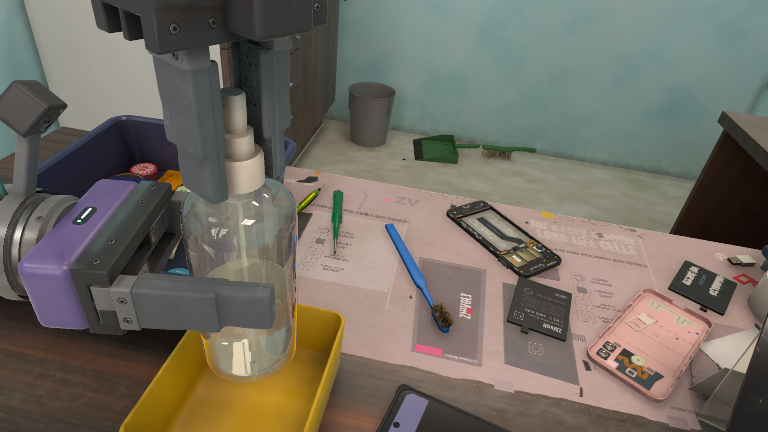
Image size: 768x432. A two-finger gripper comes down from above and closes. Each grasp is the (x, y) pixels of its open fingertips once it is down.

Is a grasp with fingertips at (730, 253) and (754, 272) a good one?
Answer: Yes

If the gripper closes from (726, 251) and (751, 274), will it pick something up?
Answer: Yes

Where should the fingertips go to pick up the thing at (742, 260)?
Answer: [[730, 254], [750, 271]]

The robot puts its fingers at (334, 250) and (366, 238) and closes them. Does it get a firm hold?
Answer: No

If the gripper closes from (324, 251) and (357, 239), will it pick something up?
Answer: No

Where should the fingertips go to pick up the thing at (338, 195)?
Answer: [[323, 219], [349, 221]]

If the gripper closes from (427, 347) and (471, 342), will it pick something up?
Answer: No

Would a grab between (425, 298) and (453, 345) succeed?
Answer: Yes

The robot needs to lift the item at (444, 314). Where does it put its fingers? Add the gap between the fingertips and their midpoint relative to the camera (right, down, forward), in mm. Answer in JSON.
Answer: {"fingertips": [[424, 323], [458, 317]], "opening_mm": 39, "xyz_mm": [60, 108, 510]}

